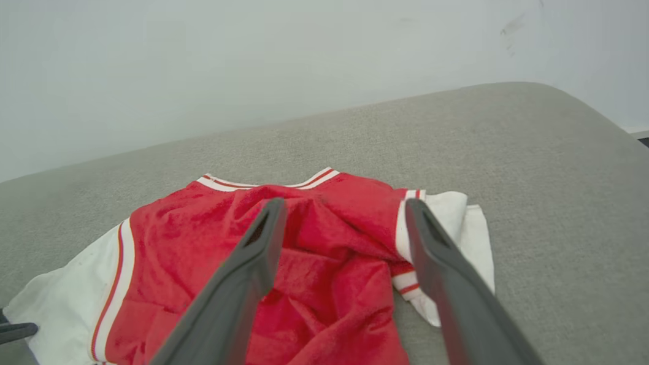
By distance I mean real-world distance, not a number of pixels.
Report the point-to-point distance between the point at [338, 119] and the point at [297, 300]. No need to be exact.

0.30 m

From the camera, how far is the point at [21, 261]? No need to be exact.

0.32 m

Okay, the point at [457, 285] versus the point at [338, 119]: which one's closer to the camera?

the point at [457, 285]

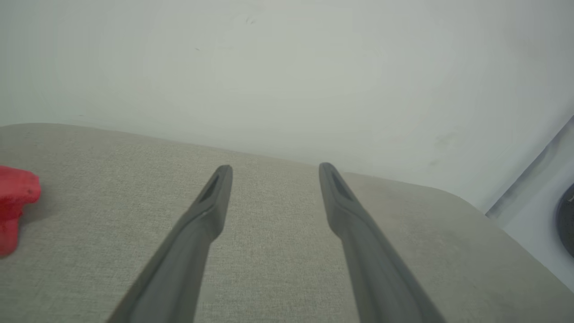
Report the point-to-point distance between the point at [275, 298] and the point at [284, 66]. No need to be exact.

0.51 m

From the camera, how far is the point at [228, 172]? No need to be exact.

0.10 m

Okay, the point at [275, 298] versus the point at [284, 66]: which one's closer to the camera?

the point at [275, 298]

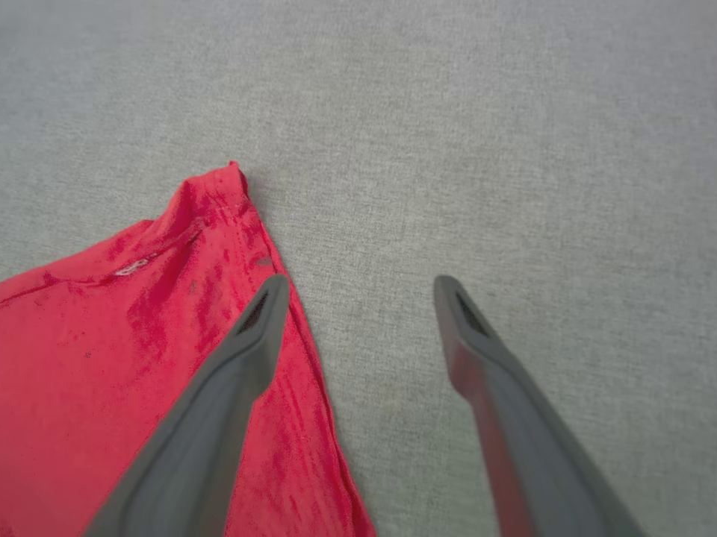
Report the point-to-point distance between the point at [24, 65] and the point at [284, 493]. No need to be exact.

0.36 m

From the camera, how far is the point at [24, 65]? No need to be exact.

0.27 m

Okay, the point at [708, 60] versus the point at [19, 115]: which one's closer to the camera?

the point at [708, 60]

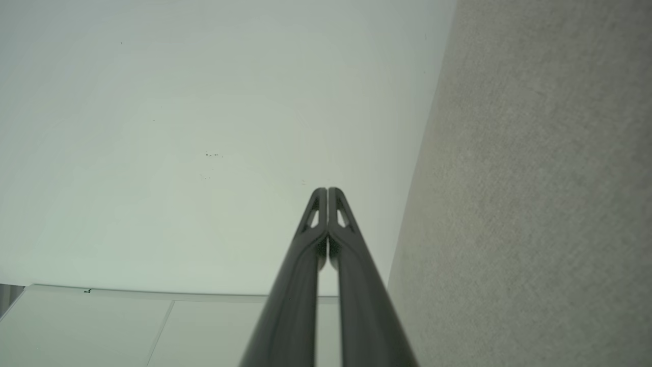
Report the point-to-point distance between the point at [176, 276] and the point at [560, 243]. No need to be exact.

1.26 m

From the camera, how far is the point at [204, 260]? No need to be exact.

0.98 m

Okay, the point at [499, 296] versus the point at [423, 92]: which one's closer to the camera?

the point at [499, 296]

